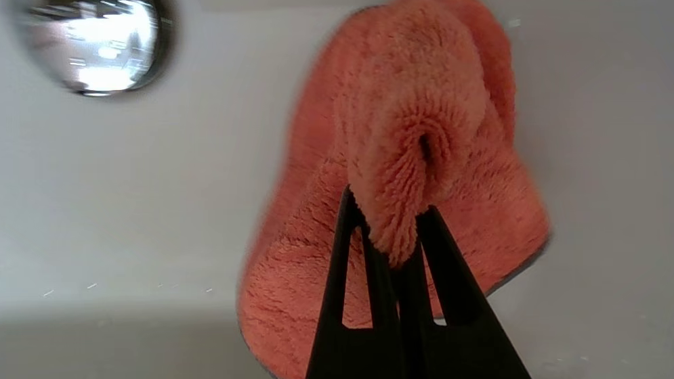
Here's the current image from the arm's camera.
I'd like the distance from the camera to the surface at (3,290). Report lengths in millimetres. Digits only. 254
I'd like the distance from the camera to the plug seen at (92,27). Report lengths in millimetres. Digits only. 196
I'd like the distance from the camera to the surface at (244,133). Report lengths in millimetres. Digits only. 208
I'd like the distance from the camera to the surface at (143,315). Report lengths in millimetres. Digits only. 250
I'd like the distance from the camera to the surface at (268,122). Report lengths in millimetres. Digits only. 204
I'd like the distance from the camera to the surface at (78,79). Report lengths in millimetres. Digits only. 207
